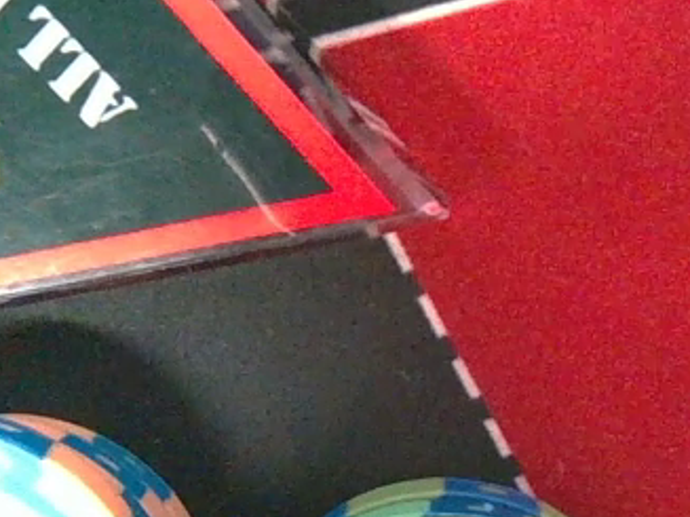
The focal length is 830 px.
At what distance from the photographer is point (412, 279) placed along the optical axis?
3.27 inches

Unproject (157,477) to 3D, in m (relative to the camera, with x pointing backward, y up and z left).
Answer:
(-0.090, -0.024, 0.020)

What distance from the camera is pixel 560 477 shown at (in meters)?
0.086

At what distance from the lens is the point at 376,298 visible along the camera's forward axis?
0.084 meters

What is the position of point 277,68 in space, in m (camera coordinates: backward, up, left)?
(-0.070, 0.015, 0.005)

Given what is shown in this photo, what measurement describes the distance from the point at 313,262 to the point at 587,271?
1.08 inches

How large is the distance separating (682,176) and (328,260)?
0.035 meters

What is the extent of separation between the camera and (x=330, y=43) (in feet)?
0.257

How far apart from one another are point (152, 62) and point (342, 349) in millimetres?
33

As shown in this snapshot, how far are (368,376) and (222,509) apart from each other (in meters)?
0.024

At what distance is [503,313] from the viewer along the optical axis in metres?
0.083

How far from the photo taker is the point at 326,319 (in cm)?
8.5

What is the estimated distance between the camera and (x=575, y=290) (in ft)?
0.266

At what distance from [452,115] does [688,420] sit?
1.58 inches

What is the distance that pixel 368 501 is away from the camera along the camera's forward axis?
0.086 meters

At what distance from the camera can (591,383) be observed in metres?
0.083

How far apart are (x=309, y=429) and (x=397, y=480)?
0.037 feet

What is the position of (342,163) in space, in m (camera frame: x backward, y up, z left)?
(-0.071, 0.008, 0.000)
